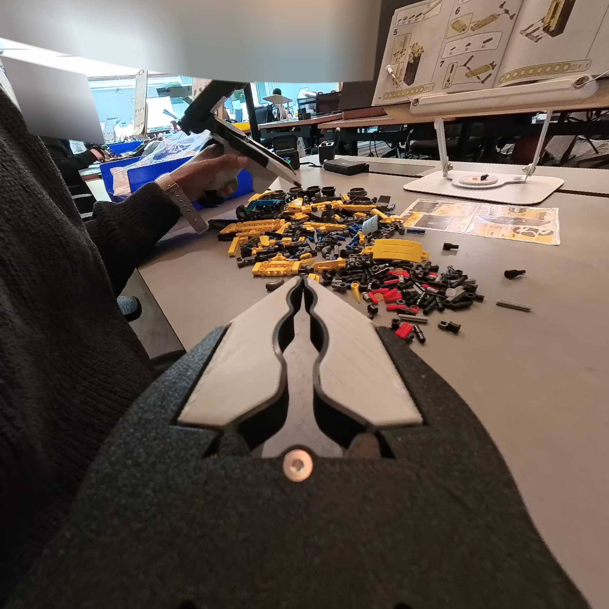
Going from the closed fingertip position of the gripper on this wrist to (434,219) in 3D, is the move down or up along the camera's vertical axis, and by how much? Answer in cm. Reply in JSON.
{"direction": "up", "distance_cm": 11.3}

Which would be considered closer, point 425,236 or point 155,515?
point 155,515

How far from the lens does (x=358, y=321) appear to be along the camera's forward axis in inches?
3.92

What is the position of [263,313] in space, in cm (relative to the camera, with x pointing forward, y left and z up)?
(10.4, 1.7, -0.4)

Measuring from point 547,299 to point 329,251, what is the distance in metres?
0.217

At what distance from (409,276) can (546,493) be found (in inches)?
7.40

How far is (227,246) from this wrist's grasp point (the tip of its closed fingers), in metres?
0.277

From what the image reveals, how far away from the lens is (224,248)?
0.386 m

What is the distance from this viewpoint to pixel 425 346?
7.70 inches

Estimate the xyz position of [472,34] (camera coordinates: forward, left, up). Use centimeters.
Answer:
(34.8, -22.9, 36.7)

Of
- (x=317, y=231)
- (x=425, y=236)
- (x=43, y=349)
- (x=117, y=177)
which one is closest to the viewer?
(x=43, y=349)

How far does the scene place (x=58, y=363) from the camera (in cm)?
16.2

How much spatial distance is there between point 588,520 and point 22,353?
0.286 m

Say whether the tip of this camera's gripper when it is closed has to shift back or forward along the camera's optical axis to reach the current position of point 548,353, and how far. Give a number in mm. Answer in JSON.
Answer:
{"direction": "forward", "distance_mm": 26}

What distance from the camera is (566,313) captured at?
0.674ft

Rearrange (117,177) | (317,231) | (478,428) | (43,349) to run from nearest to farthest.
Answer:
(478,428), (43,349), (317,231), (117,177)

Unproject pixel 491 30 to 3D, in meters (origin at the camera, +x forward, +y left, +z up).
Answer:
(0.334, -0.245, 0.358)

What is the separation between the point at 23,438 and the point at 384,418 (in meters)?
0.173

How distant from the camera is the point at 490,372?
0.564ft

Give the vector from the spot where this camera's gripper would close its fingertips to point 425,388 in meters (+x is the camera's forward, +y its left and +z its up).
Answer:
(-0.080, -0.035, -0.039)

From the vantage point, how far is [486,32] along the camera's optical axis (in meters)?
0.339

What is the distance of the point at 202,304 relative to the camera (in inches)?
10.82

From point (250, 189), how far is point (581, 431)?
671 mm

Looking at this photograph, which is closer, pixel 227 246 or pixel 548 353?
pixel 548 353

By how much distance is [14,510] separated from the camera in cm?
12.0

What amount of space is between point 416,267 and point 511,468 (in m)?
0.194

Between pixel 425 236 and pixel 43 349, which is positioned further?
pixel 425 236
